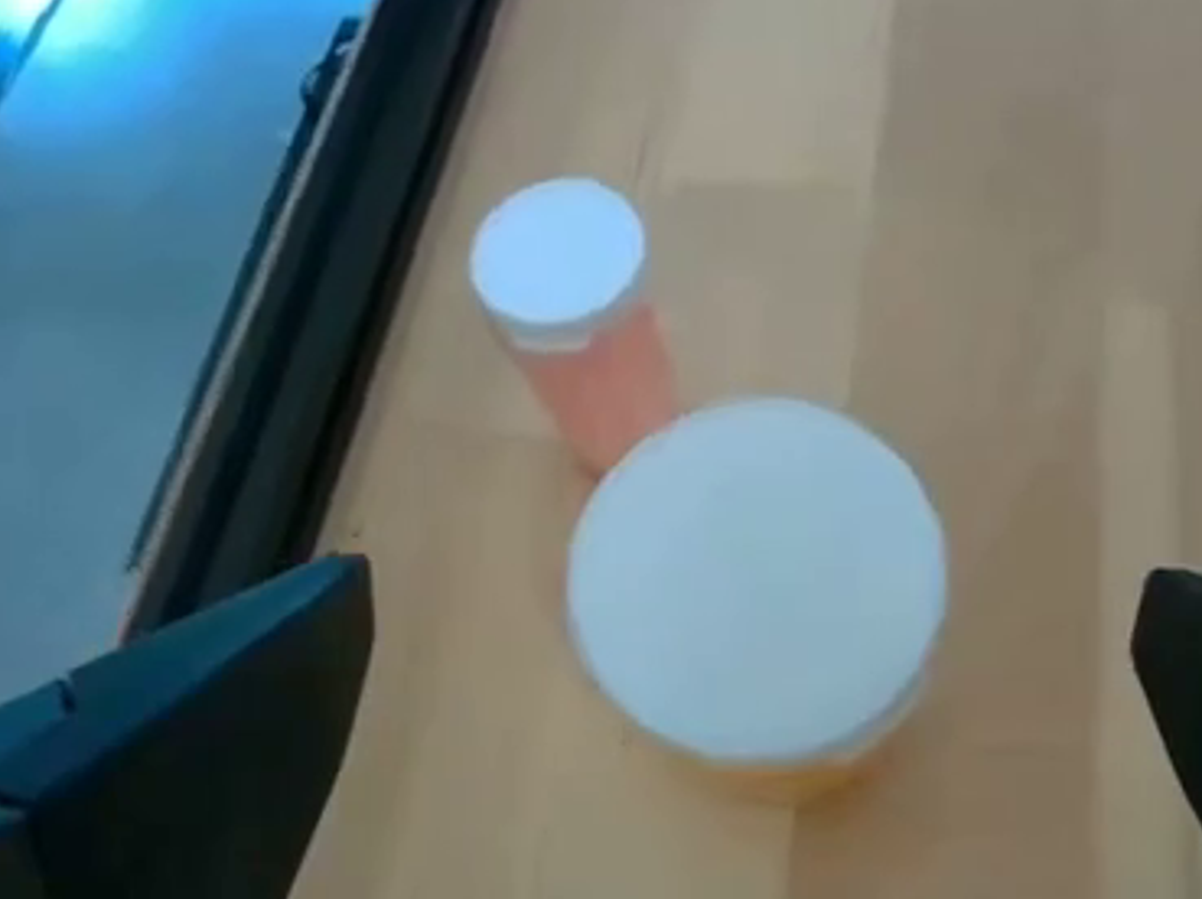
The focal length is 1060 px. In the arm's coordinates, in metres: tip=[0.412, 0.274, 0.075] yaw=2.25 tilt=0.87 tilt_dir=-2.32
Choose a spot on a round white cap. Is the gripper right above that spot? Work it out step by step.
Round white cap: pixel (757, 581)
Going straight down, the gripper lands at: (766, 647)
Gap right in the picture ~ -0.001 m
Gap up in the picture ~ 0.008 m
Picture right, in the arm's axes = (cos(yaw), sin(yaw)) = (cos(2.25), sin(2.25)) = (-0.628, 0.778)
Picture up, in the arm's axes = (-sin(yaw), cos(yaw)) = (-0.778, -0.628)
Move = gap right * picture right + gap up * picture up = -0.001 * (-0.628, 0.778) + 0.008 * (-0.778, -0.628) = (-0.006, -0.006) m
New position = tip + move = (0.412, 0.274) + (-0.006, -0.006) = (0.406, 0.268) m
Distance to move = sqrt((-0.006)**2 + (-0.006)**2) = 0.008 m
Lined up (within 0.02 m)? 0.008 < 0.02, so yes
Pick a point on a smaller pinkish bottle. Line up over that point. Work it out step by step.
Smaller pinkish bottle: pixel (561, 236)
Going straight down, the gripper lands at: (766, 647)
Gap right in the picture ~ -0.028 m
Gap up in the picture ~ 0.065 m
Picture right, in the arm's axes = (cos(yaw), sin(yaw)) = (cos(2.25), sin(2.25)) = (-0.628, 0.778)
Picture up, in the arm's axes = (-sin(yaw), cos(yaw)) = (-0.778, -0.628)
Move = gap right * picture right + gap up * picture up = -0.028 * (-0.628, 0.778) + 0.065 * (-0.778, -0.628) = (-0.033, -0.063) m
New position = tip + move = (0.412, 0.274) + (-0.033, -0.063) = (0.379, 0.211) m
Distance to move = sqrt((-0.033)**2 + (-0.063)**2) = 0.071 m
Lined up already (within 0.02 m)? 0.071 >= 0.02, so no
